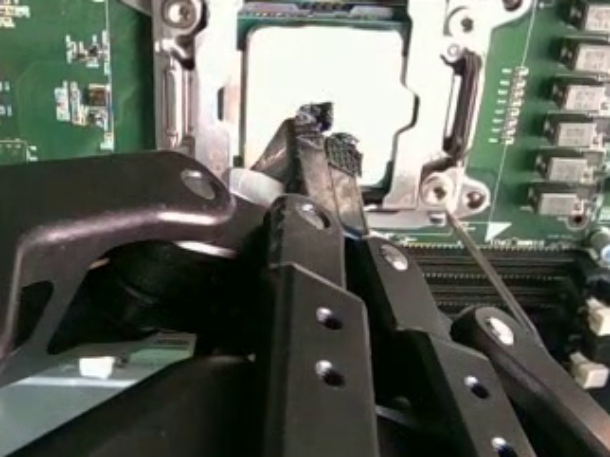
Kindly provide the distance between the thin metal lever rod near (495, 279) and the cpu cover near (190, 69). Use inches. around 4.2 in
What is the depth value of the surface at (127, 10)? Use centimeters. around 18.3 cm
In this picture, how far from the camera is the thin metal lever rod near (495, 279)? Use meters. around 0.224 m
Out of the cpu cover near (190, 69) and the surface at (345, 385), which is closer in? the surface at (345, 385)
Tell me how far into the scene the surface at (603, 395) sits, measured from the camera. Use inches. around 9.7 in
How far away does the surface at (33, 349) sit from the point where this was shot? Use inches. around 3.7 in
